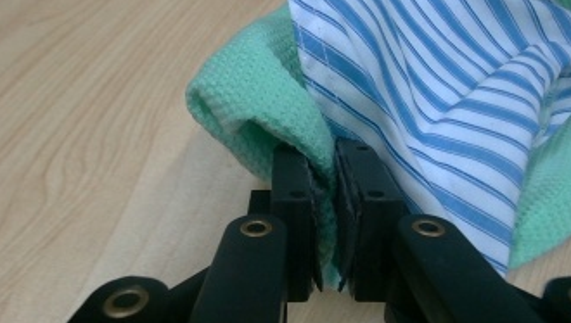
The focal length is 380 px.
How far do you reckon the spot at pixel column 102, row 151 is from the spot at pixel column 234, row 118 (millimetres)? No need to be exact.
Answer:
The distance is about 86 millimetres.
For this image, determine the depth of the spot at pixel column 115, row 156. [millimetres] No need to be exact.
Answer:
Roughly 157 millimetres.
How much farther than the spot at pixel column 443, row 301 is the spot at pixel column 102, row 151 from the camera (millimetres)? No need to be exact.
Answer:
About 104 millimetres.
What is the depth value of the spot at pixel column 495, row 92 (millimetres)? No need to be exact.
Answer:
About 127 millimetres.
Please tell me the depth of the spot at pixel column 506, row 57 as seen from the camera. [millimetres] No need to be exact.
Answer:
About 140 millimetres from the camera.
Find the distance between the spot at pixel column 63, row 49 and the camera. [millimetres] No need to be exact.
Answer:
About 186 millimetres from the camera.
